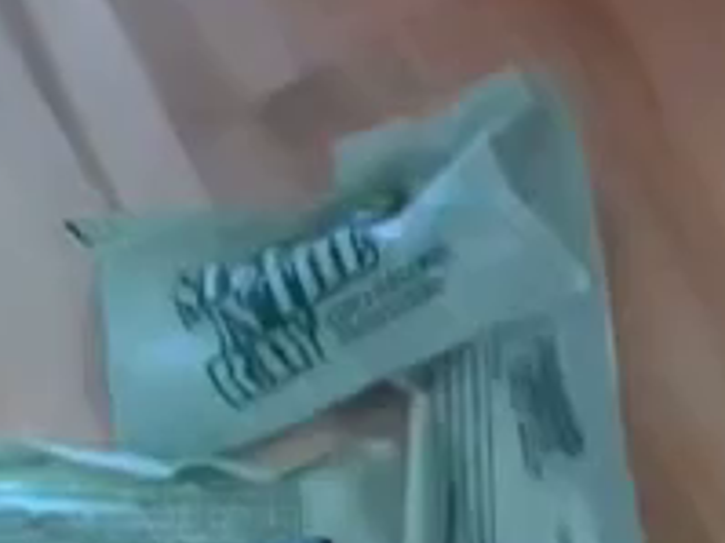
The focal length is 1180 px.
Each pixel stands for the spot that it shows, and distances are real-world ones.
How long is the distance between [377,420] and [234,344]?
1.8 centimetres

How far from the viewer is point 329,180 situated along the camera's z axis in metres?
0.150

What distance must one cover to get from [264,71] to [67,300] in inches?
1.45

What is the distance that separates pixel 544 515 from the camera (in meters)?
0.129

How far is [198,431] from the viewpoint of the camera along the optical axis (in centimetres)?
14.6

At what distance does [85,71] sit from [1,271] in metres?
0.027

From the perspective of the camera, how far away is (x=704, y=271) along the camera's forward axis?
0.135 metres

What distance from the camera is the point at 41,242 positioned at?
158 mm

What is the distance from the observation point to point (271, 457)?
14.4cm

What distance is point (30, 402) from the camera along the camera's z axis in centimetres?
15.4

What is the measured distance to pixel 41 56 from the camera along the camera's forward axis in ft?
0.535

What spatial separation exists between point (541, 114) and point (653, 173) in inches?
0.60

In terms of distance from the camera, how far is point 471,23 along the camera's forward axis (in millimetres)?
149

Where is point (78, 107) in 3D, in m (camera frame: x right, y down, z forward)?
(-0.034, -0.020, 0.160)

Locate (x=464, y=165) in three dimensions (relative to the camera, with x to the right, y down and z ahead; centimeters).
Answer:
(1.2, -1.2, 13.3)

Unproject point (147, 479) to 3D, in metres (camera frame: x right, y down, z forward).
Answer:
(-0.024, 0.024, 0.145)

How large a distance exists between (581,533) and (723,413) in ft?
0.073
